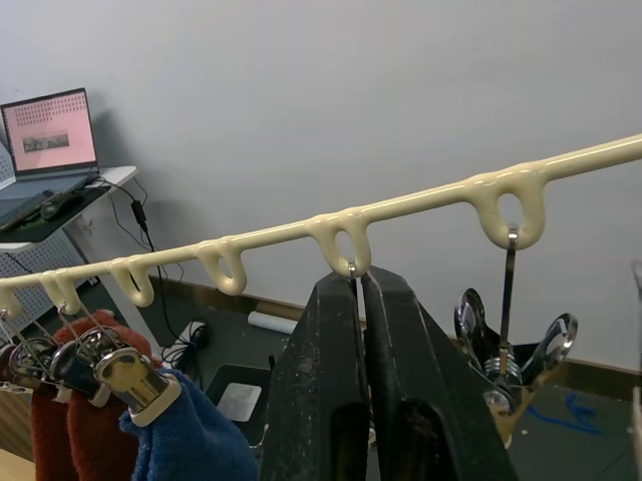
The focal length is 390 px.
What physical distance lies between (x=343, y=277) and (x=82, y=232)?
1.069 metres

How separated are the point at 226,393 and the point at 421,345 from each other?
1.042 metres

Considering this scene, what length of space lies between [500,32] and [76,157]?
108.3 centimetres

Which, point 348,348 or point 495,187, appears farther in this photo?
point 495,187

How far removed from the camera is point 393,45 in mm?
690

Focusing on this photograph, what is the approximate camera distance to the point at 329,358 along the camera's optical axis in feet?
0.208

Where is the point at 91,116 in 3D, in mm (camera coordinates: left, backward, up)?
(684, -1151, 361)

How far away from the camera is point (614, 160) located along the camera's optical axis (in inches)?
3.02

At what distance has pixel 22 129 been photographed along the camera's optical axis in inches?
44.46

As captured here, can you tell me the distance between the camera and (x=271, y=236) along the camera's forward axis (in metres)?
0.104

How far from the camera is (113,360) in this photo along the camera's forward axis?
6.28 inches

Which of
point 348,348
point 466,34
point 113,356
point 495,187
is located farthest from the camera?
point 466,34

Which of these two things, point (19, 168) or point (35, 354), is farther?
point (19, 168)

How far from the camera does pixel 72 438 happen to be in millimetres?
174

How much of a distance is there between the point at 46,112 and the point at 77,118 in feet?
0.376

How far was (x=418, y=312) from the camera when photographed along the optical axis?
7.5cm

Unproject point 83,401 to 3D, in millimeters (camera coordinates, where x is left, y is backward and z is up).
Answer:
(107, -173, -73)

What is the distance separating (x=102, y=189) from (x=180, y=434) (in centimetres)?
94.2

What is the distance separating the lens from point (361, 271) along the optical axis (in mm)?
94

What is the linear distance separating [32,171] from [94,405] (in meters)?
1.258

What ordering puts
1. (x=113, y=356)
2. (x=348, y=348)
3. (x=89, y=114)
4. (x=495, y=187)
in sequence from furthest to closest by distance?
(x=89, y=114) > (x=113, y=356) > (x=495, y=187) > (x=348, y=348)

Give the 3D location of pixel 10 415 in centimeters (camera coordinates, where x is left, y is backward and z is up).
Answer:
(35.6, -44.2, -20.3)

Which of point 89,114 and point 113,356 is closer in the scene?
point 113,356
